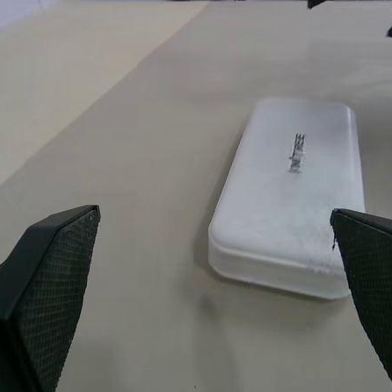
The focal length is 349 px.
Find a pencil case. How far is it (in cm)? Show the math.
Position in the image: (290, 196)
Edges: (226, 181), (364, 207)
Apparent size = √((364 - 226)² + (207 - 181)²) = 140 px
Real size ≈ 8.4 cm
Distance = focal length · real size / apparent size = 349 · 8.4 / 140 = 20.9 cm
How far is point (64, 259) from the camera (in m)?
0.076
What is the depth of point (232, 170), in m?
0.238
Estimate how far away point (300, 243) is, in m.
0.181
